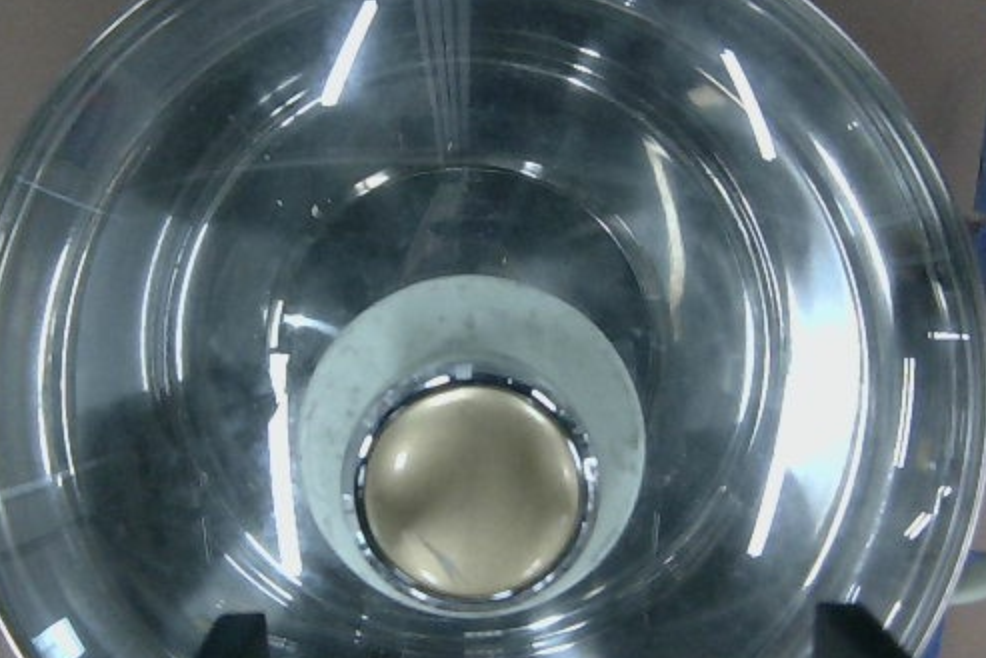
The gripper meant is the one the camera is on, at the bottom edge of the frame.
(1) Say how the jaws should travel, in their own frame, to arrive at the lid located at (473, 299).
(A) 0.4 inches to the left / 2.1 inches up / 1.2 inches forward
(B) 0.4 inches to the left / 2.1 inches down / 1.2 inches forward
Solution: A
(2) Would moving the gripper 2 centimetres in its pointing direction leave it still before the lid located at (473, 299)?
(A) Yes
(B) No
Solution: A
